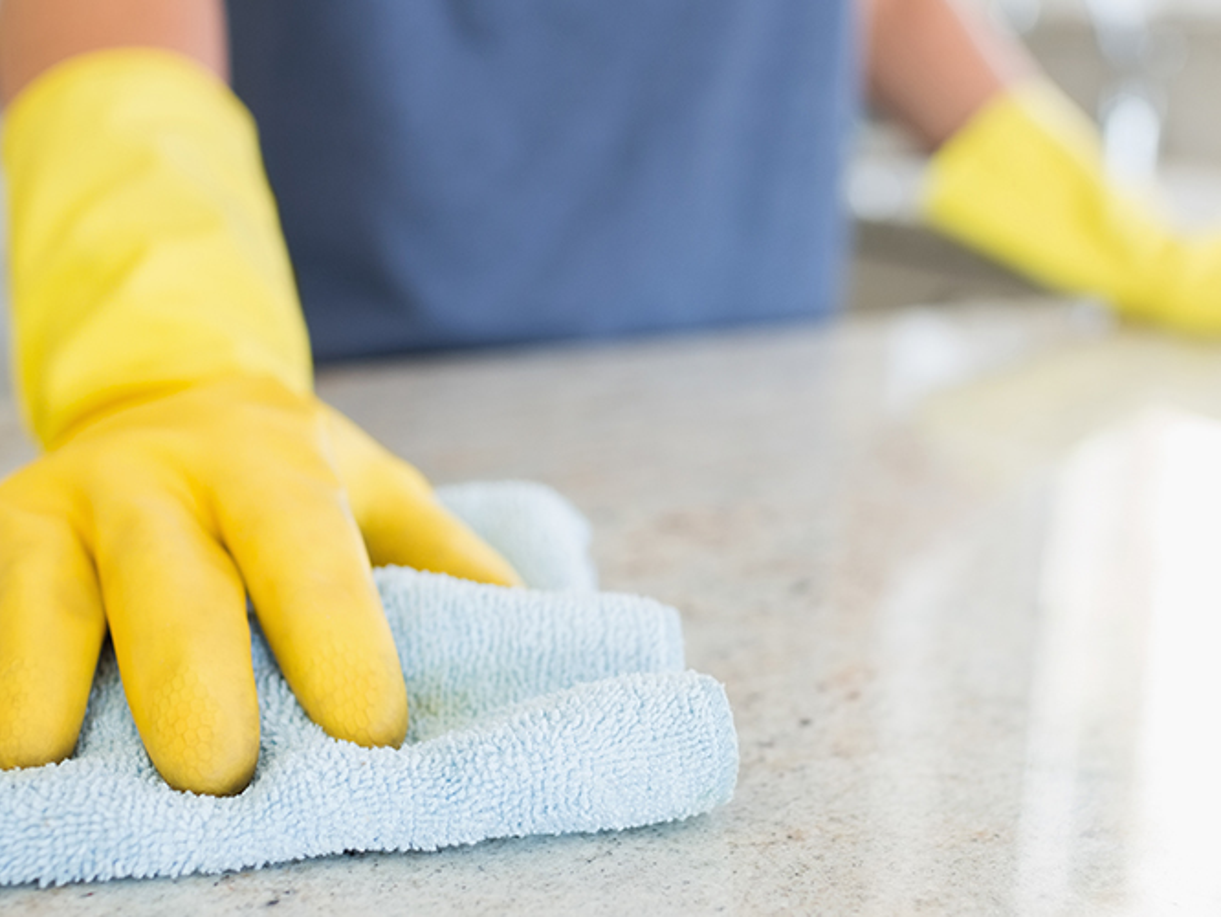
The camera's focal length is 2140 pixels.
Q1. is the camera less than 77 centimetres away from the glove finger near (178,635)
A1. yes

Q2. Has the yellow rubber glove near (165,457) got more than 100 centimetres of space between it and the camera?
A2. no

Q3. Of point (651,635) and the glove cuff near (142,239), which lies nearer to the camera?
A3. Pretty sure it's point (651,635).

Q4. What's the spatial distance between point (651,635) and the yellow rubber glove near (165,457) (cm)?
A4. About 15.6 centimetres, straight-line.

Q5. If I'm looking through this camera, how far away is point (512,508) (cm)?
A5. The depth is 70.3 centimetres.

Q6. How far would I have to move to get from the glove cuff near (142,239) to the glove finger near (178,635) in a straight line (cm)?
A6. Estimated: 21.9 centimetres.

Q7. What distance separates point (514,530) from the camera (cm)?
A7. That's 69.2 centimetres.

